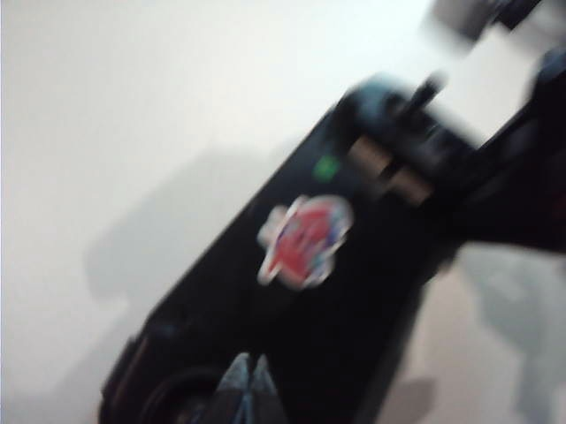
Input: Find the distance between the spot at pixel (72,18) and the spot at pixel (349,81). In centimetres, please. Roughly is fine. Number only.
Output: 16
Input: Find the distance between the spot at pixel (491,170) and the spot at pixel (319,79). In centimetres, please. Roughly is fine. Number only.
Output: 12
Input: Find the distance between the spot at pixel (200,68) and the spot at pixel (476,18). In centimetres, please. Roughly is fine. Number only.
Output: 14
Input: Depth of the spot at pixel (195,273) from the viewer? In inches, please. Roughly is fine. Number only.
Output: 6
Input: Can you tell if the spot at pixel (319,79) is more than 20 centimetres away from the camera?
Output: Yes
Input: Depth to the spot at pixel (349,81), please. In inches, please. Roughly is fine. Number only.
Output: 10
